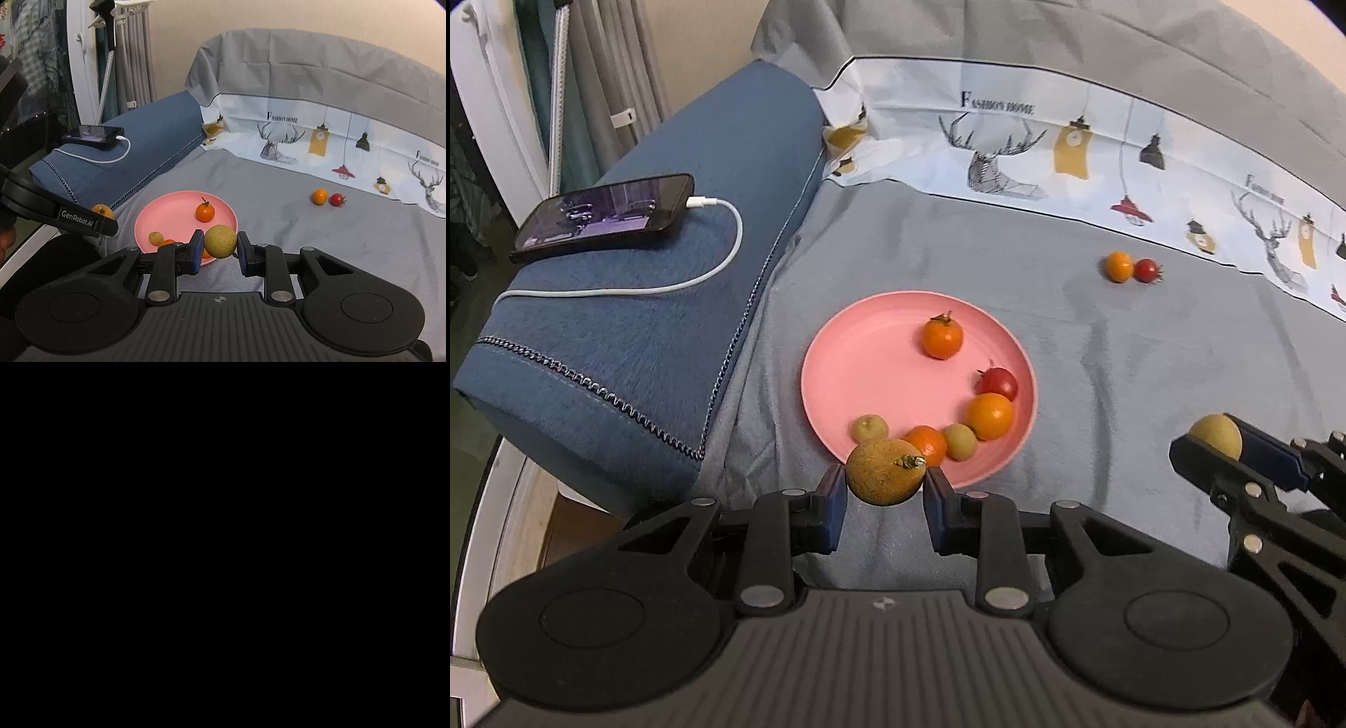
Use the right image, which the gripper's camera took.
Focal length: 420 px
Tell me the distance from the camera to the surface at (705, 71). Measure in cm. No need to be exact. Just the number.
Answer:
71
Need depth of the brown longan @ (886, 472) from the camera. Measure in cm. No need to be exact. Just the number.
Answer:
13
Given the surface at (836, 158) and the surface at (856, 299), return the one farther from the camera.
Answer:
surface at (836, 158)
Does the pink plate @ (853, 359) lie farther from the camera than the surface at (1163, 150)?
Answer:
no
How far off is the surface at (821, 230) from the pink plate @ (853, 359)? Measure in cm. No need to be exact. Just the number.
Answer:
20
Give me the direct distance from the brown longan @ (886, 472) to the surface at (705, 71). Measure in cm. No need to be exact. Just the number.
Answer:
103
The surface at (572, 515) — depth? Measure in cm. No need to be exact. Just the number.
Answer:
69
